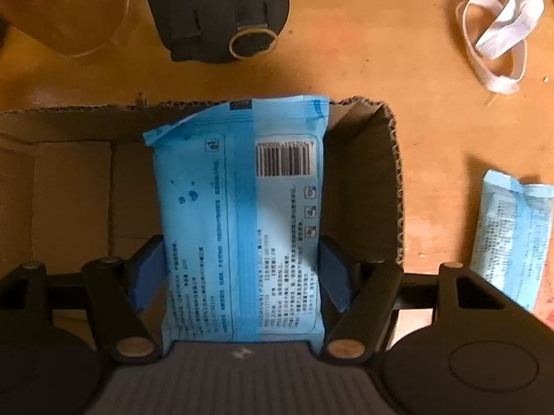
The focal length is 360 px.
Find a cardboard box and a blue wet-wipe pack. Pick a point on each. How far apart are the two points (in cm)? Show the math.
Cardboard box: pixel (57, 187), depth: about 21.7 cm
Blue wet-wipe pack: pixel (237, 168), depth: about 11.1 cm
Difference in the image plane: about 12.3 cm
Depth difference = 21.7 - 11.1 = 10.6 cm
Total distance = sqrt(difference in the image plane^2 + depth difference^2) = sqrt(12.3^2 + 10.6^2) = 16.2 cm
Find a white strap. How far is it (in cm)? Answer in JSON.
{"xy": [497, 39], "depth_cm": 19.2}
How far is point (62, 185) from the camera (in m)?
0.217
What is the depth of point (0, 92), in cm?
23.0
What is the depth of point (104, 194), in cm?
21.5
